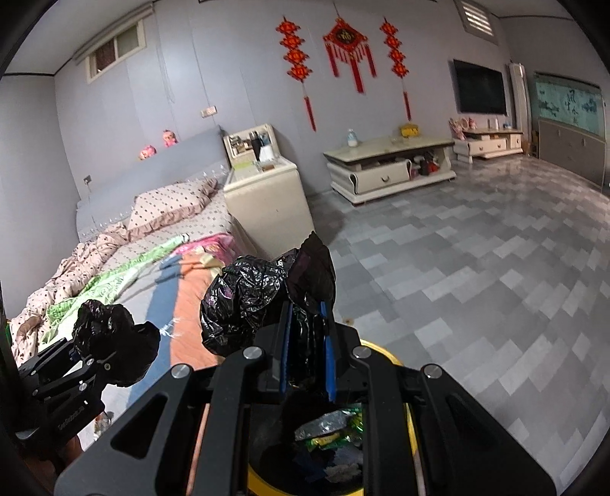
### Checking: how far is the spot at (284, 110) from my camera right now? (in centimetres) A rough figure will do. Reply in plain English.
In camera coordinates, the spot at (284, 110) has a depth of 211 cm.

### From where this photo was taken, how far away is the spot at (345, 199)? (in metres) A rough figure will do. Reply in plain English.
The camera is separated from the spot at (345, 199) by 2.27 m.

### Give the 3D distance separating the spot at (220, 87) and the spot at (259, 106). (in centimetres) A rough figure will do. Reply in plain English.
A string stretched from the spot at (220, 87) to the spot at (259, 106) would measure 47 cm.

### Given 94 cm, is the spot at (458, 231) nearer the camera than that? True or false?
False.

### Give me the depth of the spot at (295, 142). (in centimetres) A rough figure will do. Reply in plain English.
Relative to the camera, the spot at (295, 142) sits at a depth of 229 cm.

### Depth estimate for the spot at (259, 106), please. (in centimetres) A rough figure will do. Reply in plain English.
The estimated depth of the spot at (259, 106) from the camera is 203 cm.

